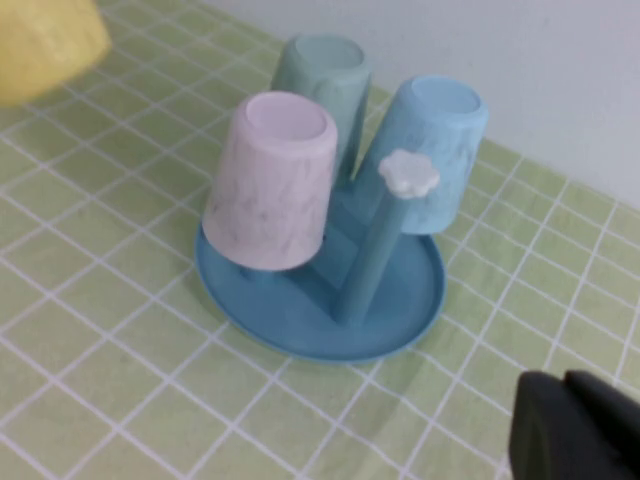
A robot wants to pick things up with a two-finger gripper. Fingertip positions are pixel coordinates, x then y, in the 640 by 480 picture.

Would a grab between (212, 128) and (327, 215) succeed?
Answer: Yes

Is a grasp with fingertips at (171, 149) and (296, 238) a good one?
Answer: No

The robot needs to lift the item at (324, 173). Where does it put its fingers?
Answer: [[201, 150], [348, 186]]

